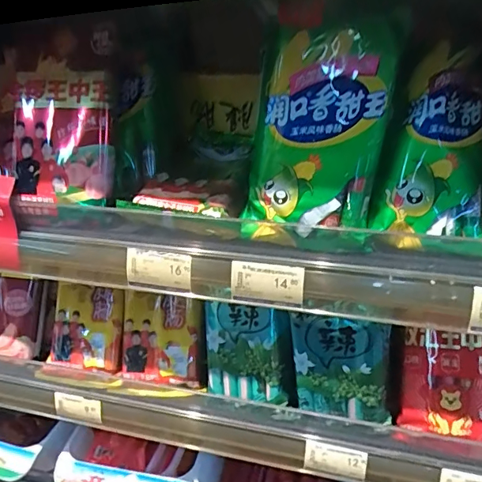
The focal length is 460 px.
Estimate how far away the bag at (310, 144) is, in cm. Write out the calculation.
Opposite edges: (336, 25), (306, 237)
Physical size ≈ 18.3 cm
Size in pixels = √((336 - 306)² + (237 - 25)²) = 214 px
Depth = focal length × physical size / size in pixels = 460 × 18.3 / 214 = 39.3 cm
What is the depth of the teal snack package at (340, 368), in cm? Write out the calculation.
Opposite edges: (340, 317), (340, 416)
Physical size ≈ 10.1 cm
Size in pixels = 416 - 317 = 99 px
Depth = focal length × physical size / size in pixels = 460 × 10.1 / 99 = 46.9 cm
